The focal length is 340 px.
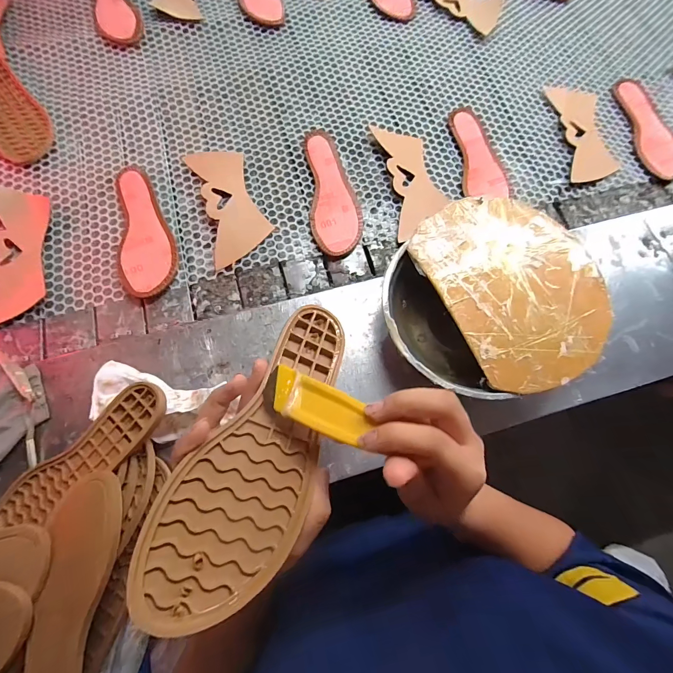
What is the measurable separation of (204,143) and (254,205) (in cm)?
15.8

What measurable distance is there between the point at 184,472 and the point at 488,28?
87.0cm

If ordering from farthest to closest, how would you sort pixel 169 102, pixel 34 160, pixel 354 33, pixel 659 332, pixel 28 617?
pixel 354 33, pixel 169 102, pixel 34 160, pixel 659 332, pixel 28 617

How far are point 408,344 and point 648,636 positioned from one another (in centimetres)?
30.1

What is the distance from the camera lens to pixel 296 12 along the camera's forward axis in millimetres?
647

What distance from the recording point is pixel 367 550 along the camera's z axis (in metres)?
0.351

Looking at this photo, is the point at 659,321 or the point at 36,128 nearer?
the point at 659,321

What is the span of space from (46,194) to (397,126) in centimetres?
56.1

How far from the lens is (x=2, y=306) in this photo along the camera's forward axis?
453 millimetres

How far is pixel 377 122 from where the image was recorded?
57.4 cm

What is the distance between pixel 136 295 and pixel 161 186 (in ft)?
0.626

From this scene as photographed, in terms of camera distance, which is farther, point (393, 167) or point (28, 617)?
point (393, 167)

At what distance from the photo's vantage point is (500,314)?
1.248 ft

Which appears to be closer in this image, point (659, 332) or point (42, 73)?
point (659, 332)

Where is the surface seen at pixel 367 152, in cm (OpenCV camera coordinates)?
(5.2, -30.7, 56.0)

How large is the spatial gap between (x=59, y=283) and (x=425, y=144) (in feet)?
1.979

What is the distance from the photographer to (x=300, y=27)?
0.637 metres

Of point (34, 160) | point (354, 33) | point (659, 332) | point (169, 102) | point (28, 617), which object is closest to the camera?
point (28, 617)

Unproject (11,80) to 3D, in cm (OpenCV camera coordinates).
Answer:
(-52.7, -41.4, 54.5)

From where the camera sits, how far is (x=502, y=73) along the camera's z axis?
2.024 feet

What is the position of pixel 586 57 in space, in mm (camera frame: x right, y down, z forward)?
(475, -531, 639)

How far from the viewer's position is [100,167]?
52.6 centimetres

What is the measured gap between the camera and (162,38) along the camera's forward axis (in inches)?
23.79
